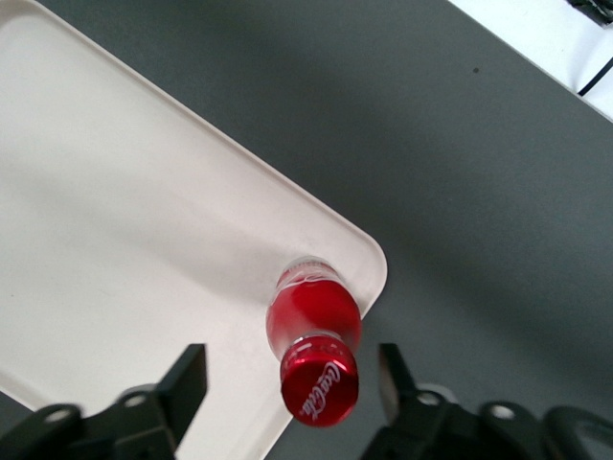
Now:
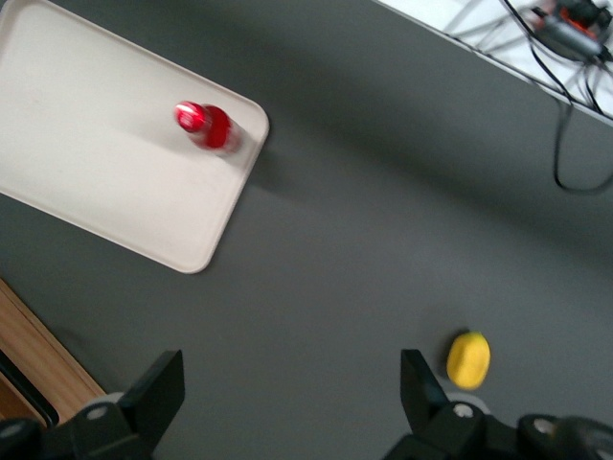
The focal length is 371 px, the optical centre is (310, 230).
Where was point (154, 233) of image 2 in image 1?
hidden
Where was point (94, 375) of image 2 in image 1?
out of view
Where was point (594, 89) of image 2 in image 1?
out of view
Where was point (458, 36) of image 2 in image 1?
out of view
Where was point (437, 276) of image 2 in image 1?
out of view
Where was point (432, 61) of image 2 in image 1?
out of view
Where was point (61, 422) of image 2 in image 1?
on the gripper
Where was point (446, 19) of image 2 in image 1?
out of view
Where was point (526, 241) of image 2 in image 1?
out of view
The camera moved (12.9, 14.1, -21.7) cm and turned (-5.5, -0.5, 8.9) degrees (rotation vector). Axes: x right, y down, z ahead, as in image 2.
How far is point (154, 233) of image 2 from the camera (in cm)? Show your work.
Same point in image 1: hidden, so can't triangulate
Estimated depth ≈ 54.3 cm
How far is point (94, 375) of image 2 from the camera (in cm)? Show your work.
Same point in image 1: out of view, so can't triangulate
Estimated depth ≈ 55.9 cm
